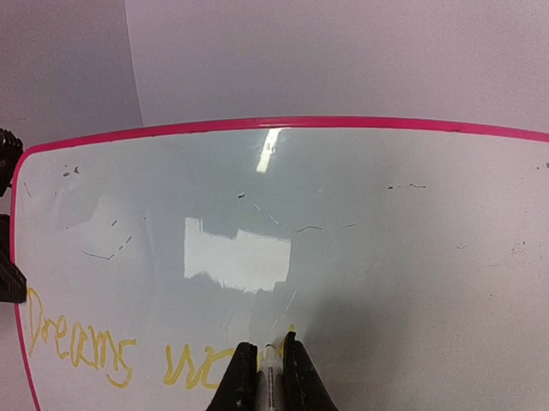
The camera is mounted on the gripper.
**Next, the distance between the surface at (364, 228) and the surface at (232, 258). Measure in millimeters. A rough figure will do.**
66

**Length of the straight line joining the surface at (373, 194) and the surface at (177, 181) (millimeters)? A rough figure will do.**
100

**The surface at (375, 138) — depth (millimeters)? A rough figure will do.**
138

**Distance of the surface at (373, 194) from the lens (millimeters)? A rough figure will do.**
137

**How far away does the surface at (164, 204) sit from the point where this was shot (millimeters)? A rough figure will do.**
151

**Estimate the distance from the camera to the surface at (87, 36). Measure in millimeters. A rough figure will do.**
554

